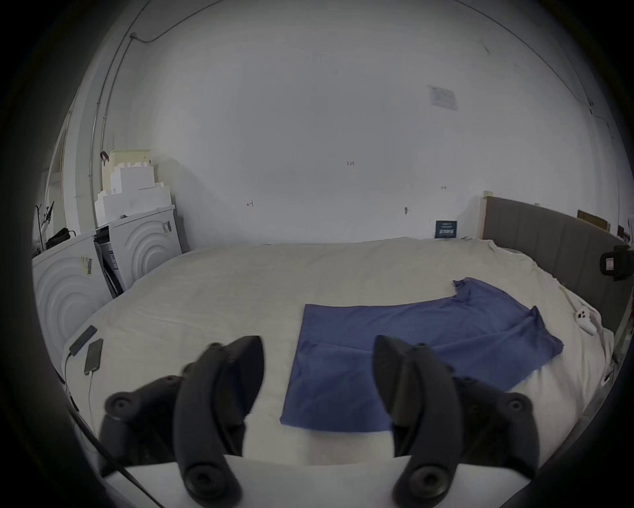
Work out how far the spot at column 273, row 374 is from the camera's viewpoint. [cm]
30 centimeters
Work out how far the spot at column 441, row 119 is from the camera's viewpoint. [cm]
81 centimeters
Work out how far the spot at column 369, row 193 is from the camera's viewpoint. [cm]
104 centimeters
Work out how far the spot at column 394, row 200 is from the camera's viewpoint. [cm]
104 centimeters
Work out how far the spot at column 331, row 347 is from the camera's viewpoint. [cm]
36 centimeters
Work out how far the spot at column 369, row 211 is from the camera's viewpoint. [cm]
107 centimeters
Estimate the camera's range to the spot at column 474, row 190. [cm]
93 centimeters
